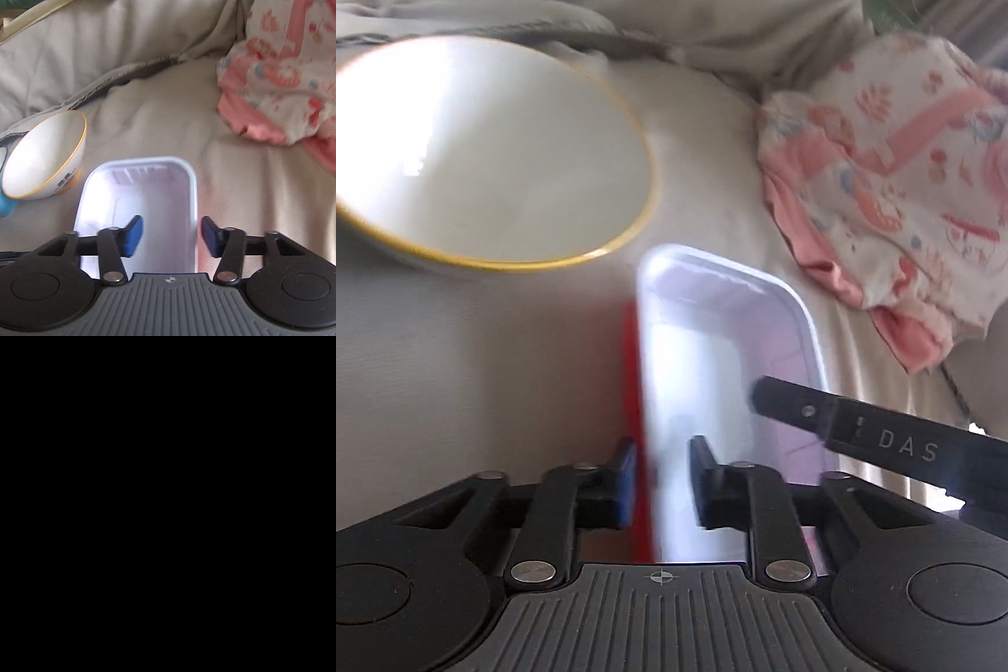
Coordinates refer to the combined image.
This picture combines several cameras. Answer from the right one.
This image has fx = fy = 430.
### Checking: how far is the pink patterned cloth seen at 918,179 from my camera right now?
41.9cm

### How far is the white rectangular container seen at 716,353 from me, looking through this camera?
21.1cm

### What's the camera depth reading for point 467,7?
28.3cm

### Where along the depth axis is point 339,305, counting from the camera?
14.0cm

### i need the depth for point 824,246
36.7cm

